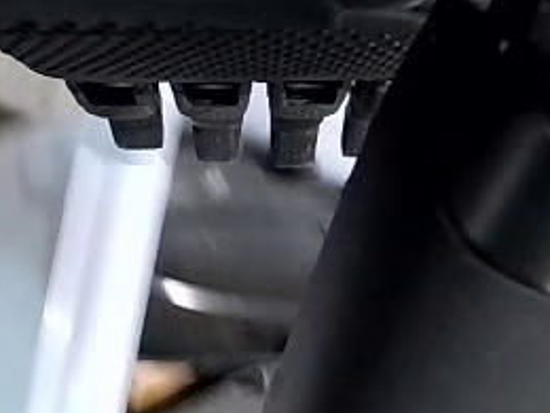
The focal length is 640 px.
how far apart point x=96, y=314 and point x=45, y=13
(in inches)
Approximately 8.8 in.
Of point x=369, y=217 and point x=278, y=378, which has the smaller depth?
Point x=369, y=217.
Give an estimate of the distance between point x=400, y=272 and point x=369, y=217. (in inches)
Approximately 0.3 in.
How much farther than point x=45, y=13 is point x=155, y=134 from the camera (inches)?
Approximately 3.6 in.
quick q: point x=96, y=314 under 22 in from the cam? Write 1 for yes and 0 for no.
1
